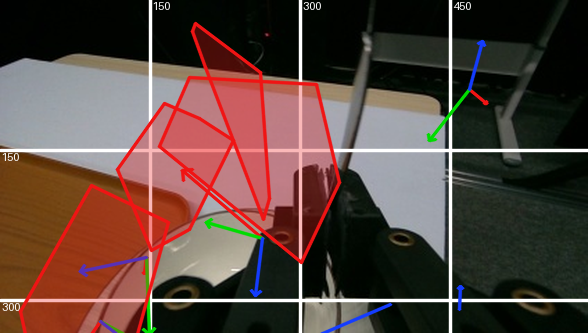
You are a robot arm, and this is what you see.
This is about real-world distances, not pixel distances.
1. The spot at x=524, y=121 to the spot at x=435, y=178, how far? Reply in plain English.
The vector from the spot at x=524, y=121 to the spot at x=435, y=178 has a length of 1772 mm.
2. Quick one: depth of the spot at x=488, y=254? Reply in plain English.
The range from the camera to the spot at x=488, y=254 is 1047 mm.
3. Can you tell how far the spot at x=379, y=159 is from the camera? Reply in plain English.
Looking through the camera, the spot at x=379, y=159 is about 338 mm away.
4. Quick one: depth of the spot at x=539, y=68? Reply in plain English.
The spot at x=539, y=68 appears at a camera distance of 1776 mm.
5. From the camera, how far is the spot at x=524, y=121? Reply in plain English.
Seen from the camera, the spot at x=524, y=121 lies at a depth of 1650 mm.
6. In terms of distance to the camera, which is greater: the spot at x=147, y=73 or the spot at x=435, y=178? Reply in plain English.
Looking at the spot at x=147, y=73 and the spot at x=435, y=178, the one further back is the spot at x=147, y=73.
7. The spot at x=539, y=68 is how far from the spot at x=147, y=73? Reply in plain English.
The distance separating the spot at x=147, y=73 and the spot at x=539, y=68 is roughly 2146 mm.
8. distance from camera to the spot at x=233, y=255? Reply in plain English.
From the viewpoint of this photo, the spot at x=233, y=255 is 190 mm away.
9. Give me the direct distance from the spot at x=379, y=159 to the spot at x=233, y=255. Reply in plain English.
distance from the spot at x=379, y=159 to the spot at x=233, y=255 is roughly 209 mm
